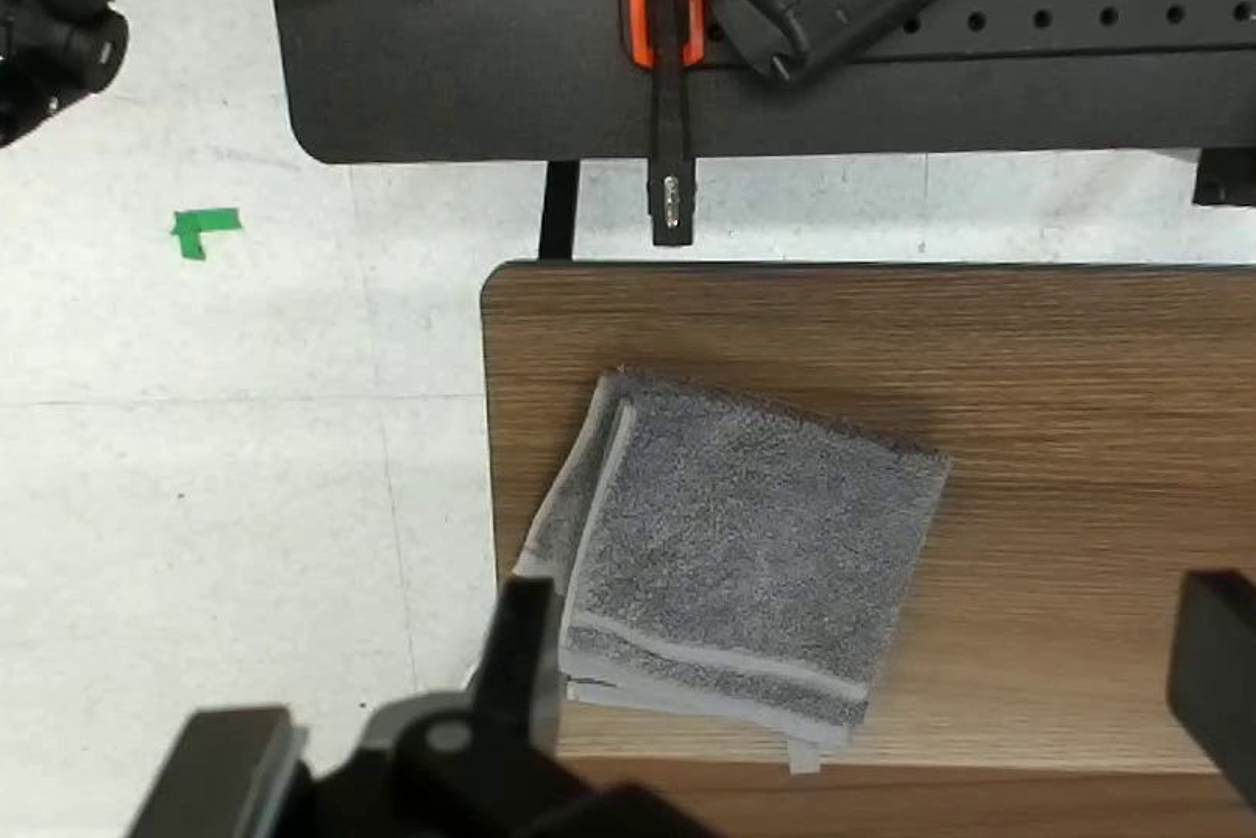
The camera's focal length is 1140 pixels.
Operator: Does the towel stretch wider than 3.8 in? Yes or no?
Robot: yes
Operator: Tell me the distance between the camera and the towel. [inches]
Robot: About 21.7 in.
